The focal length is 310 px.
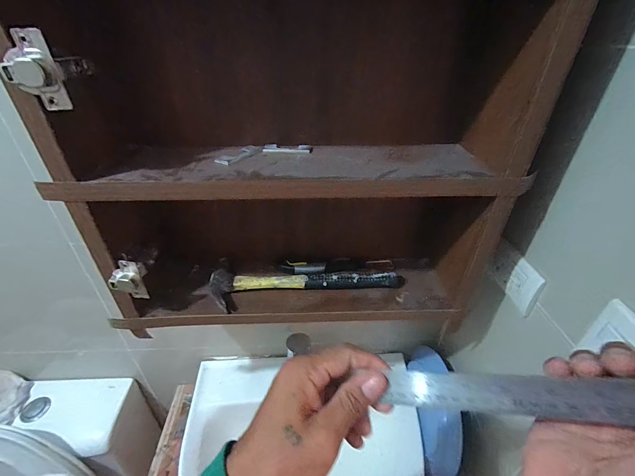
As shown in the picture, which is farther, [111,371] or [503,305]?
[111,371]

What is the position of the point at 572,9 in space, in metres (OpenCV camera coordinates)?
(0.209, -0.187, 0.252)

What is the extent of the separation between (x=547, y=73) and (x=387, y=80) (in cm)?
17.6

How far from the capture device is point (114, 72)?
0.34 metres

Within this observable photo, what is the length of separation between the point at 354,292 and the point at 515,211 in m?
0.26

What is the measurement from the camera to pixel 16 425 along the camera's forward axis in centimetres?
65.4

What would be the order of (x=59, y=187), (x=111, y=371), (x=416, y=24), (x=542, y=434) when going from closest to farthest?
(x=542, y=434) → (x=59, y=187) → (x=416, y=24) → (x=111, y=371)

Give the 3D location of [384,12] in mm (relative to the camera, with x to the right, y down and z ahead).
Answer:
(77, -260, 355)

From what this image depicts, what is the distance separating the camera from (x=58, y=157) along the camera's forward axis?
31.3cm

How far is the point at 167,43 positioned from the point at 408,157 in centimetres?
32.1

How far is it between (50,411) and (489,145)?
38.80 inches

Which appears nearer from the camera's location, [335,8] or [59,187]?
[59,187]

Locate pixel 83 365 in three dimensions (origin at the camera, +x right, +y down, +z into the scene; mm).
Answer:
(-588, 321, 774)

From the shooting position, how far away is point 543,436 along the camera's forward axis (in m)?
0.22

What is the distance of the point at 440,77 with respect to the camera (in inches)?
15.14

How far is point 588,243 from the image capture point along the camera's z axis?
14.04 inches

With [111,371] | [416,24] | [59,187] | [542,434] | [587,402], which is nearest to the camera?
[587,402]

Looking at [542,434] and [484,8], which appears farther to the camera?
[484,8]

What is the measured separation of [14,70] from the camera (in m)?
0.25

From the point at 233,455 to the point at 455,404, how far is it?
17.0cm

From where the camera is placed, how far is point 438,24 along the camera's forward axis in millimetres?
354

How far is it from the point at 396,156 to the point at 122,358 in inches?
30.32

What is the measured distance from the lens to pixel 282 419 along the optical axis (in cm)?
22.5
